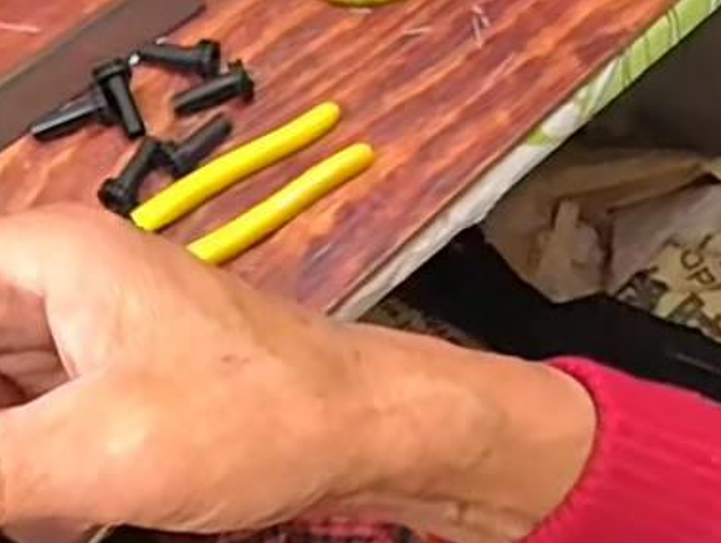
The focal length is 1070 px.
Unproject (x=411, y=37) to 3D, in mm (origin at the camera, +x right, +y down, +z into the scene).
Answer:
(24, -113, 513)

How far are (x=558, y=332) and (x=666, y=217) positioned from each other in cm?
17.0

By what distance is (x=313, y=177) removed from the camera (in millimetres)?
475

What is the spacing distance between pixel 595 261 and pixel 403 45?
775mm

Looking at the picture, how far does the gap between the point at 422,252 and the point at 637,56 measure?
15.5 centimetres

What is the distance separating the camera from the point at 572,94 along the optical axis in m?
0.521

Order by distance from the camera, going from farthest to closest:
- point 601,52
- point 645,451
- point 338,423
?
point 601,52 > point 645,451 > point 338,423

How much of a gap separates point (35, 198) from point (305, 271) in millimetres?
129

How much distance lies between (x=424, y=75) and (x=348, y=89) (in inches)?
1.45

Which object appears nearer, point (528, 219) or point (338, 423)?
point (338, 423)

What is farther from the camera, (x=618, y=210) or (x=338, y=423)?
(x=618, y=210)

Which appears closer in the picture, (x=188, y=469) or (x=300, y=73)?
(x=188, y=469)

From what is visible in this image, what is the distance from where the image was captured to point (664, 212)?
118.5 centimetres

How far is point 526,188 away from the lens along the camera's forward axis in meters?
1.138

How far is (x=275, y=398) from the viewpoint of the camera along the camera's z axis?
0.217 metres

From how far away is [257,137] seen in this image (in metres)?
0.485

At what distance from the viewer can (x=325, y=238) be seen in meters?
0.471

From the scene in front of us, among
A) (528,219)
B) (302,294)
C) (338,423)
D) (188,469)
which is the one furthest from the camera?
(528,219)

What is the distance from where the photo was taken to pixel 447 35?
1.685 feet

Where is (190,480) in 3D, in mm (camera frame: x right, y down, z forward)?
(-32, 40, 203)

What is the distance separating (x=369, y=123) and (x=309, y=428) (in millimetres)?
288

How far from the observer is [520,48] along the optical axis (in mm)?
514

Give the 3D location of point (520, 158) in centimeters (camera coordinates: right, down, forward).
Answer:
(7.6, -5.4, 51.9)
